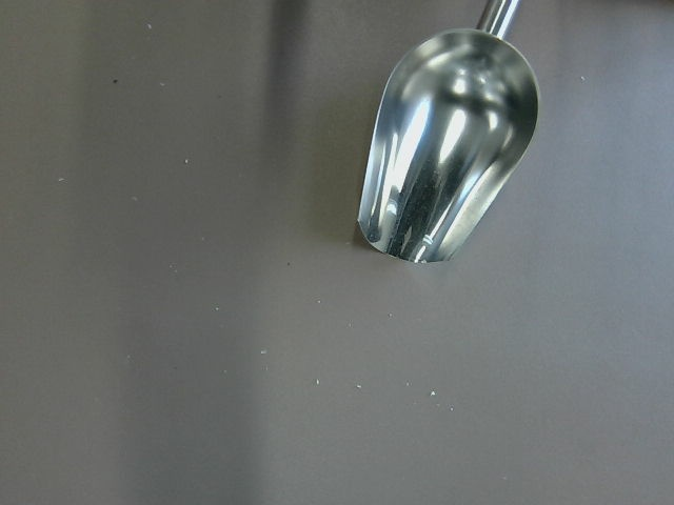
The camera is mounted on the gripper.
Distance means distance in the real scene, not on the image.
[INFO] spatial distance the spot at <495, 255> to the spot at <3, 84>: 35 cm
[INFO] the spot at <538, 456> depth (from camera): 35 cm
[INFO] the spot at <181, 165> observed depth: 33 cm
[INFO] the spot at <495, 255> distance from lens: 35 cm
